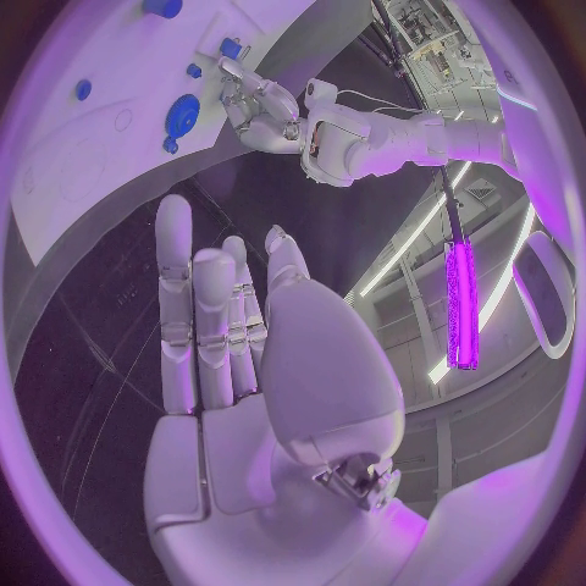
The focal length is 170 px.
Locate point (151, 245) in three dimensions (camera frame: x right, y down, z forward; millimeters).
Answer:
(-638, -176, 607)

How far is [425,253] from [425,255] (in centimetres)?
4.0

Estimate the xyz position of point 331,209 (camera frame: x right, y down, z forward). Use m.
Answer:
(0.309, -0.470, 1.079)

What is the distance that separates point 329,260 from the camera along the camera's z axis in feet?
4.213

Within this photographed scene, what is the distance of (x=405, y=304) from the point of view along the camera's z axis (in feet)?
8.266

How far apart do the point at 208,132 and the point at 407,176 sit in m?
1.395

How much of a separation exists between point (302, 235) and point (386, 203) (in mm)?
706

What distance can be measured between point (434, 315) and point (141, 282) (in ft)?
11.464

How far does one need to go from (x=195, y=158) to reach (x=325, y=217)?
0.961 m

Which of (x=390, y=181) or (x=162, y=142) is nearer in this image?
(x=162, y=142)

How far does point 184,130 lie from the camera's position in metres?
0.175

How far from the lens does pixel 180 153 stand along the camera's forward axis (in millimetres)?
230

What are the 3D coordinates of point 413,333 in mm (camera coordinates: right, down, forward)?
(2199, 578, 2354)

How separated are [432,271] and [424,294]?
45.0 cm

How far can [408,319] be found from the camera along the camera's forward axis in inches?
96.66

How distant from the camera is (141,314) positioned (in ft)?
1.725

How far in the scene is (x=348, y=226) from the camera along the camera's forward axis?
3.779 ft

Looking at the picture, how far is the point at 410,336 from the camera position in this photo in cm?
238.0

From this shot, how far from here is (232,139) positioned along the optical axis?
1.253ft

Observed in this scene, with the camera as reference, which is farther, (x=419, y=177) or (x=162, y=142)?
(x=419, y=177)
